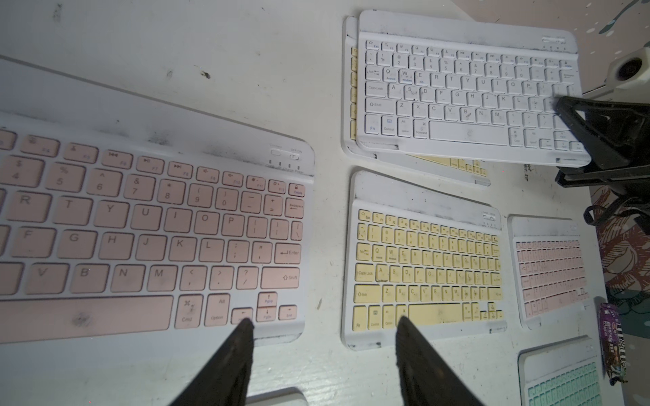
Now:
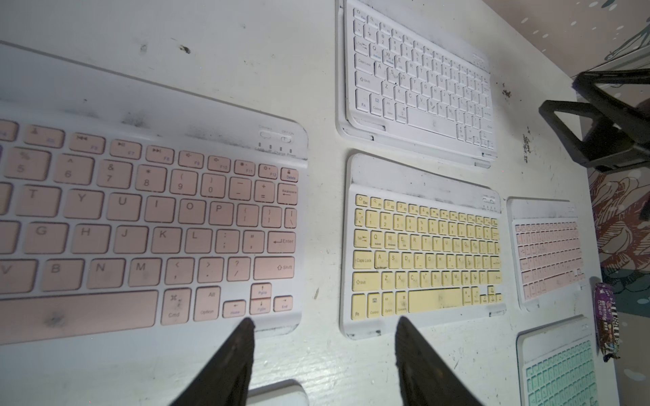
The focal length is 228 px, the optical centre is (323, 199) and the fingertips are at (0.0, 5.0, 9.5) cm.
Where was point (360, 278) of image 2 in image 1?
[361, 291]
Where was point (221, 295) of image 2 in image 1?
[230, 302]
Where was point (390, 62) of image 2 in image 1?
[408, 80]
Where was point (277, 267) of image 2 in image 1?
[283, 277]
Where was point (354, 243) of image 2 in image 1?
[357, 256]
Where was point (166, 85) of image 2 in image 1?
[188, 107]
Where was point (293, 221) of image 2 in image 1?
[299, 234]
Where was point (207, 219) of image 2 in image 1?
[220, 230]
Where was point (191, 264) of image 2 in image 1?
[204, 272]
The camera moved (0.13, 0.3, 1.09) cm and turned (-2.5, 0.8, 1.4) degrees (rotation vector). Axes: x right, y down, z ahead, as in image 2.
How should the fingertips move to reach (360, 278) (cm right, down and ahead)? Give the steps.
In image 1: (361, 291)
Lens distortion: small
Corrected for the turn = (361, 291) rotated by (2.5, -0.8, -1.4) degrees = (359, 279)
Disparity in x = 359 - 360 = -1 px, too small to triangulate
Estimated depth ~ 19.5 cm
Right of the camera ~ 3.2 cm
Down from the camera ~ 6.4 cm
From the fingertips = (right, down, depth) - fingertips = (3.2, 6.4, 19.5) - (0.0, 5.0, 9.5) = (3.2, 1.4, 10.0) cm
Between the fingers? no
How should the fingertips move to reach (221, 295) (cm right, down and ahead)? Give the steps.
In image 1: (230, 302)
Lens distortion: small
Corrected for the turn = (230, 302) rotated by (2.5, -0.8, -1.4) degrees = (230, 293)
Disparity in x = 230 - 221 = 9 px, too small to triangulate
Estimated depth ~ 14.4 cm
Right of the camera ~ -6.5 cm
Down from the camera ~ 5.7 cm
From the fingertips = (right, down, depth) - fingertips = (-6.5, 5.7, 14.4) - (0.0, 5.0, 9.5) = (-6.5, 0.7, 4.9) cm
Between the fingers? no
